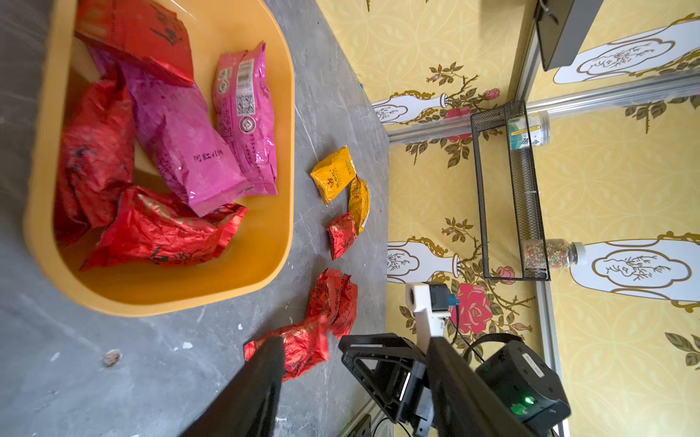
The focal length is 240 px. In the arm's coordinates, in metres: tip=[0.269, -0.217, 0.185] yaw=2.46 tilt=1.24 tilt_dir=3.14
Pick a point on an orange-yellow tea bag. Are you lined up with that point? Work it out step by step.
Orange-yellow tea bag: at (334, 172)
Going straight down, the gripper lands at: (112, 310)
Offset right in the image: about 0.255 m
Offset up in the image: about 0.164 m
Image right, in the arm's axes = (cos(yaw), sin(yaw)) = (cos(2.46), sin(2.46)) = (-0.777, 0.630)
Image up, in the arm's axes = (-sin(yaw), cos(yaw)) = (-0.630, -0.777)
Move = offset right * image right + offset up * image up = 0.255 * (-0.777, 0.630) + 0.164 * (-0.630, -0.777) = (-0.301, 0.033) m
Goal = tip + move = (0.269, -0.217) + (-0.301, 0.033) = (-0.032, -0.184) m
Distance to move = sqrt((-0.301)^2 + 0.033^2) = 0.303 m
Lined up (within 0.02 m)? 0.303 >= 0.02, so no
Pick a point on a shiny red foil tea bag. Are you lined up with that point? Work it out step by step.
Shiny red foil tea bag: at (341, 228)
Going straight down, the gripper lands at: (112, 310)
Offset right in the image: about 0.283 m
Offset up in the image: about 0.079 m
Image right, in the arm's axes = (cos(yaw), sin(yaw)) = (cos(2.46), sin(2.46)) = (-0.777, 0.630)
Image up, in the arm's axes = (-sin(yaw), cos(yaw)) = (-0.630, -0.777)
Move = offset right * image right + offset up * image up = 0.283 * (-0.777, 0.630) + 0.079 * (-0.630, -0.777) = (-0.270, 0.117) m
Goal = tip + move = (0.269, -0.217) + (-0.270, 0.117) = (-0.001, -0.100) m
Distance to move = sqrt((-0.270)^2 + 0.117^2) = 0.294 m
Lined up (within 0.02 m)? 0.294 >= 0.02, so no
